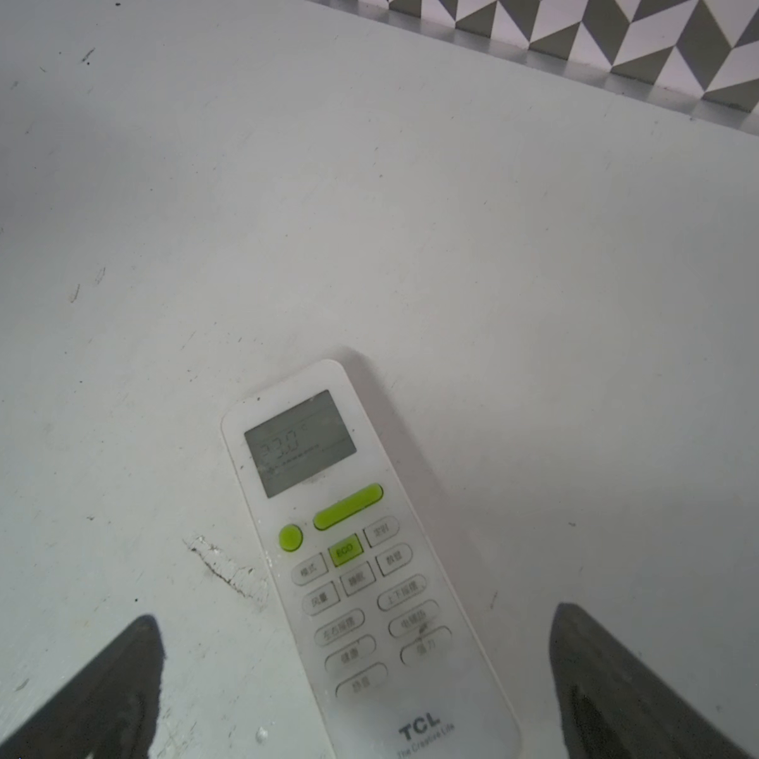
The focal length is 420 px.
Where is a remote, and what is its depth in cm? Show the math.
Pixel: (409, 697)
Endpoints: (287, 620), (432, 551)
Size in pixels = sqrt((432 - 287)^2 + (620 - 551)^2) = 161 px
Physical size ≈ 5.4 cm
Depth = focal length * physical size / size in pixels = 420 * 5.4 / 161 = 14.1 cm
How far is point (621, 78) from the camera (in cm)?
24.3
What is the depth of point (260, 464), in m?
0.160
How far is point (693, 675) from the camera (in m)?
0.138
